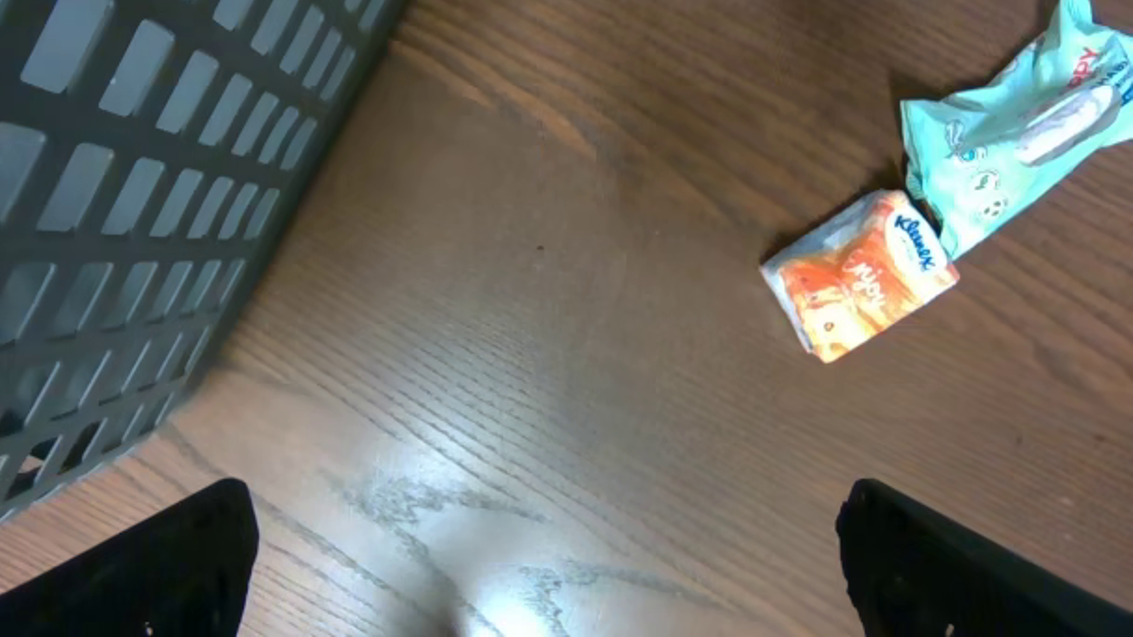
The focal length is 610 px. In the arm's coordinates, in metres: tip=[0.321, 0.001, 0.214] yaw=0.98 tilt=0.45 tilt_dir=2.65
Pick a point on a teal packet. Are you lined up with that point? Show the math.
Teal packet: at (997, 140)
Where the gripper would land: (558, 364)
Gap right in the picture ≈ 0.194 m
Gap up in the picture ≈ 0.107 m
Picture right, in the arm's axes = (cos(yaw), sin(yaw)) = (cos(0.98), sin(0.98)) = (0.557, 0.830)
Picture up, in the arm's axes = (-sin(yaw), cos(yaw)) = (-0.830, 0.557)
Move = gap right * picture right + gap up * picture up = 0.194 * (0.557, 0.830) + 0.107 * (-0.830, 0.557) = (0.019, 0.221) m
Goal = tip + move = (0.321, 0.001) + (0.019, 0.221) = (0.340, 0.222) m
Distance to move = sqrt(0.019^2 + 0.221^2) = 0.222 m
Lined up (within 0.02 m)? 0.222 >= 0.02, so no
